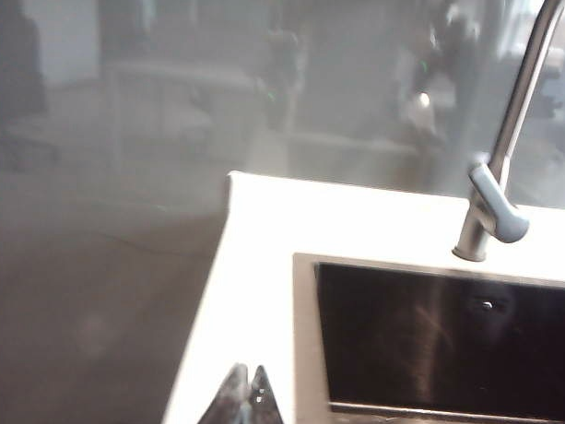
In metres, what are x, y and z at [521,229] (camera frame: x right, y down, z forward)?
(0.270, 0.020, 0.470)

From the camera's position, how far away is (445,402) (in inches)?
21.56

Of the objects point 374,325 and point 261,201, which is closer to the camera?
point 374,325

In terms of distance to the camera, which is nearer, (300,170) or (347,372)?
(347,372)

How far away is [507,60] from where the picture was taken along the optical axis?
56.2 cm

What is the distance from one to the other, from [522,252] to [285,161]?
0.371 metres

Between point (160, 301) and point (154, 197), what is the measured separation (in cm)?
18.1

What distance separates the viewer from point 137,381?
0.753 meters

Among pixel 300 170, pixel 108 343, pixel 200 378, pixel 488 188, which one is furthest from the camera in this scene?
pixel 108 343

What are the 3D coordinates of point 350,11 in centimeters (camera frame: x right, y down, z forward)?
(8.8, -26.0, 54.4)

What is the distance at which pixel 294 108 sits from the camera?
1.933 ft

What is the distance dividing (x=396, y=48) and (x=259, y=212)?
0.969 ft

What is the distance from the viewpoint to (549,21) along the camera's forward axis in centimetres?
45.7

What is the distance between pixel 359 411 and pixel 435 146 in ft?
1.244

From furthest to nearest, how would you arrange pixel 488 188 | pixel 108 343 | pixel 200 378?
pixel 108 343
pixel 488 188
pixel 200 378

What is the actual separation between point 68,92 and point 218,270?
0.339 meters

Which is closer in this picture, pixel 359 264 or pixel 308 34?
pixel 359 264

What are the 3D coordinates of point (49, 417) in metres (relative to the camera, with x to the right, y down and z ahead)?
(-0.432, 0.380, 0.784)

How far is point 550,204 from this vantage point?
63.4 centimetres

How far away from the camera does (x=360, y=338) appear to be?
0.513m

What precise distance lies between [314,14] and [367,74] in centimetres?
10.4

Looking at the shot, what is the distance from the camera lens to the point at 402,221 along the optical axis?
62.9 centimetres

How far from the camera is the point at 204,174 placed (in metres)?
0.622
